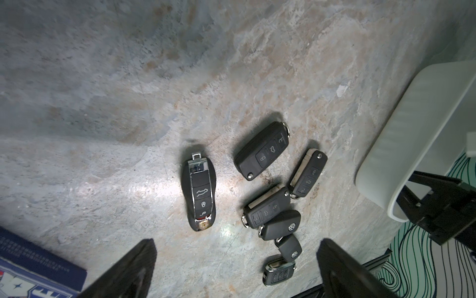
(1) Moving forward 20 centimeters along where it's aimed, does the hand stay short of the chrome-trimmed car key @ (x=314, y=160)?
Solution: No.
(2) so is the chrome-trimmed car key @ (x=314, y=160) left of the tool tip or what
Solution: No.
